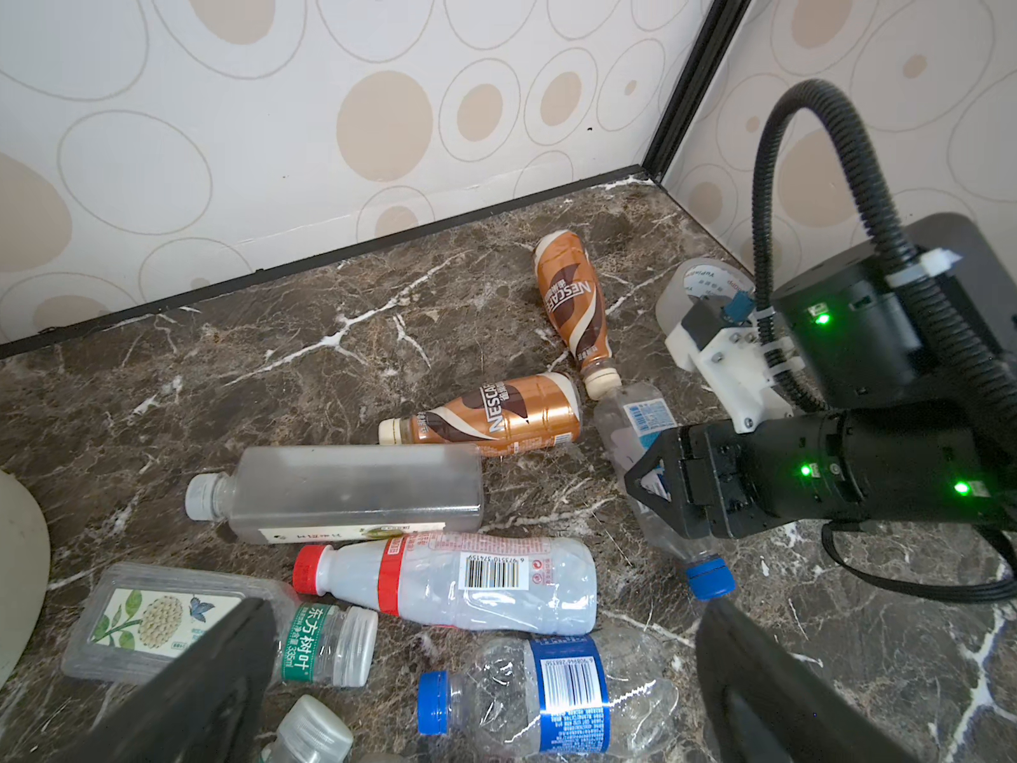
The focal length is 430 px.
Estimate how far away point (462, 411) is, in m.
0.342
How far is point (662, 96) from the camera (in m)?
0.596
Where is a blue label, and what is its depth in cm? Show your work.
Pixel: (576, 716)
Opposite edges: (539, 698), (607, 692)
Span in pixels = √((607 − 539)² + (698 − 692)²) = 68 px
Real span ≈ 4.0 cm
Distance = focal length × real span ÷ span in pixels = 430 × 4.0 ÷ 68 = 25.3 cm
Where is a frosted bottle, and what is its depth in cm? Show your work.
Pixel: (470, 581)
Opposite edges: (293, 573), (596, 588)
Span in pixels = √((596 − 293)² + (588 − 573)²) = 303 px
Real span ≈ 20.2 cm
Distance = focal length × real span ÷ span in pixels = 430 × 20.2 ÷ 303 = 28.7 cm
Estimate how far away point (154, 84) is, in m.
0.327
